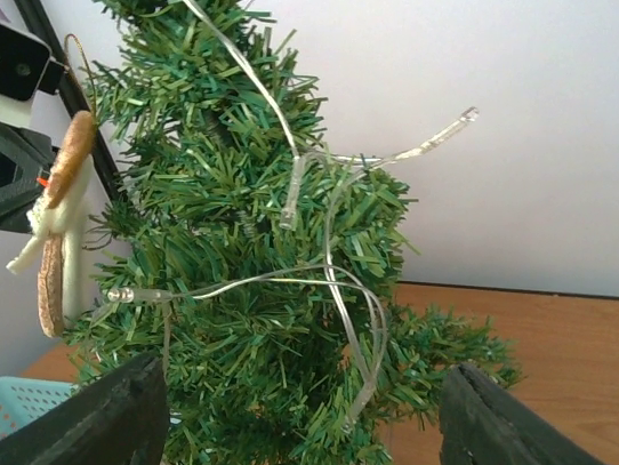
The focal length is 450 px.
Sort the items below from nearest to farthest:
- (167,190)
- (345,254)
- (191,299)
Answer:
(191,299) < (345,254) < (167,190)

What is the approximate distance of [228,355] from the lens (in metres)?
0.18

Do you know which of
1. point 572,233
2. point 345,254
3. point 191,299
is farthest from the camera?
point 572,233

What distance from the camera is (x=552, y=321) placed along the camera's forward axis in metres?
0.53

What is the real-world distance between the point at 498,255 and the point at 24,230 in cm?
54.0

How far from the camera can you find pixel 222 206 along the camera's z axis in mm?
217

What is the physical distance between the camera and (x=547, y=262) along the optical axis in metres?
0.57

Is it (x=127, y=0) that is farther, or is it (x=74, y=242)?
(x=74, y=242)

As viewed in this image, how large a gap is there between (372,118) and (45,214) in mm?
442

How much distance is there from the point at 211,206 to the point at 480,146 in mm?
417

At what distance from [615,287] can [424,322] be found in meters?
0.48

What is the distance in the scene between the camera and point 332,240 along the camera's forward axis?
181 mm

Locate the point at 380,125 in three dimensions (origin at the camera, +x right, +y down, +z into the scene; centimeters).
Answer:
(9.2, -13.9, 57.8)

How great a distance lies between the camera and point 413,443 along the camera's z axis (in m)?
0.08

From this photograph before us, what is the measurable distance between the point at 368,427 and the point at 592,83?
17.54 inches

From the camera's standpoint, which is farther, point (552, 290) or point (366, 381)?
point (552, 290)

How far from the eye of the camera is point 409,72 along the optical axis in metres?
0.53

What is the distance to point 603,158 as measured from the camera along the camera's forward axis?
484mm

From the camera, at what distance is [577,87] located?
0.46 meters

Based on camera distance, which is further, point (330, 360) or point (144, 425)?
point (330, 360)

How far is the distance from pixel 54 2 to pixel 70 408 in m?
0.87

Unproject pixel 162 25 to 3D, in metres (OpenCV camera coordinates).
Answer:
(-0.059, -0.083, 0.174)

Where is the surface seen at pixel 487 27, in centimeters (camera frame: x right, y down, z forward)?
(18.8, -21.6, 46.8)
